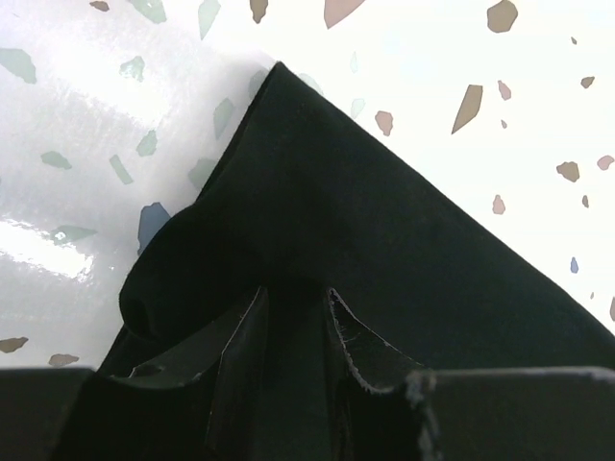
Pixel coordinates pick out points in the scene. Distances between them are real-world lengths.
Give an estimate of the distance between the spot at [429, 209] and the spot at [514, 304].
About 7.9 cm.
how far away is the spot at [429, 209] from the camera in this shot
The spot at [429, 209] sits about 17.2 cm away.
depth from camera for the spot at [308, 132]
Close to 14.7 cm.
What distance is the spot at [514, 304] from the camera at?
Around 20.0 cm.
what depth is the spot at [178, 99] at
Roughly 13.2 cm from the viewpoint.
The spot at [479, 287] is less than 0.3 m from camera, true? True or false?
True.
